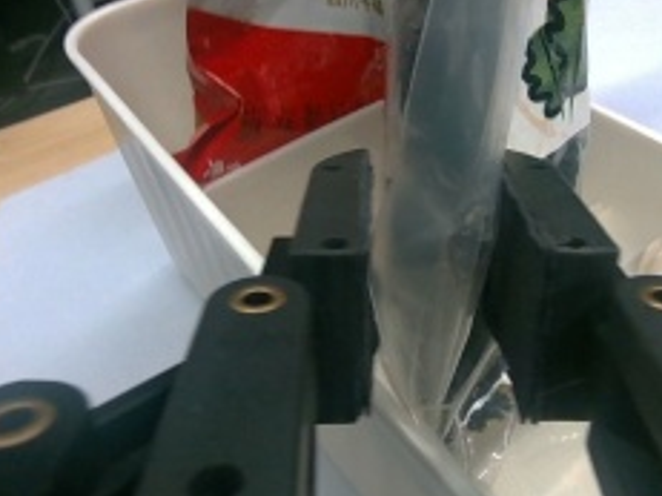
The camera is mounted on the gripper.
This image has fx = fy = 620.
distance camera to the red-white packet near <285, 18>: 7.2 inches.
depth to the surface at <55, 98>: 64.7 inches.
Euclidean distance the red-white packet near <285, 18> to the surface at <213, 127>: 1.6 inches.
